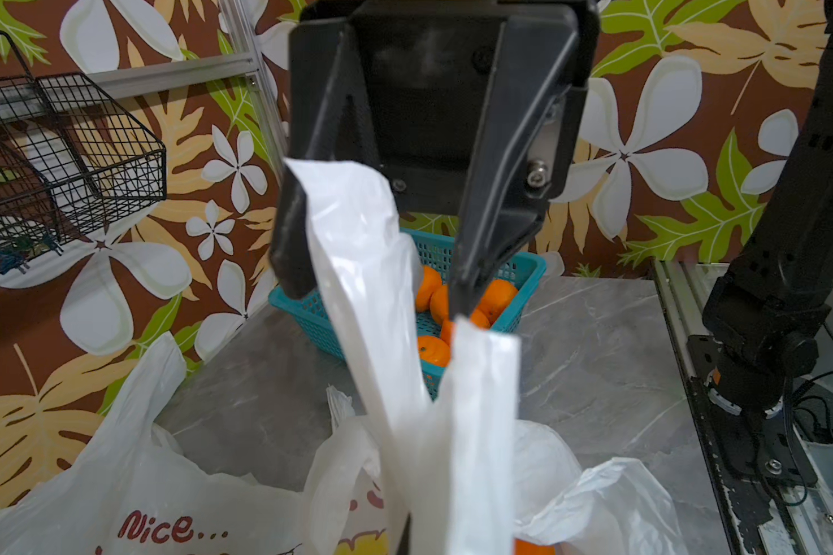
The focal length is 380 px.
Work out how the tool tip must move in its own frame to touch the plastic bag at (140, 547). Left by 27.7 centimeters, down by 27.2 centimeters and forward by 15.7 centimeters
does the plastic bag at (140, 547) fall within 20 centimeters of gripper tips No
